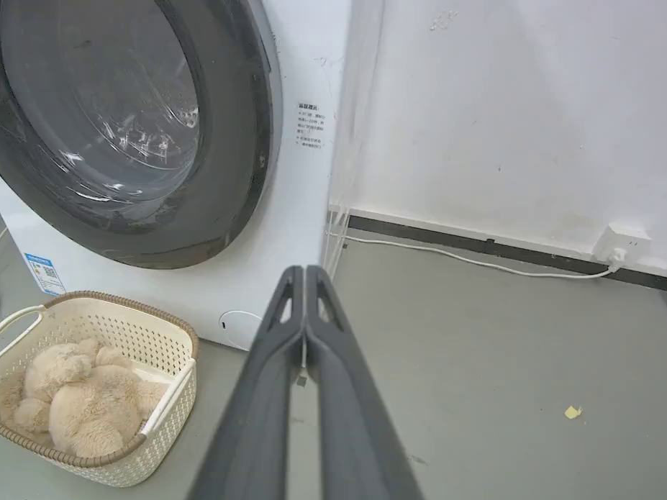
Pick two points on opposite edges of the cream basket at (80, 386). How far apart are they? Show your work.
Actual size: about 25.5 cm
Endpoints: (45, 458), (125, 299)
Size in the image = sqrt((125 - 45)^2 + (458 - 299)^2) = 178 px
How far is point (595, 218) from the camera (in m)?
0.852
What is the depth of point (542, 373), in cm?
69.5
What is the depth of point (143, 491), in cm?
50.3
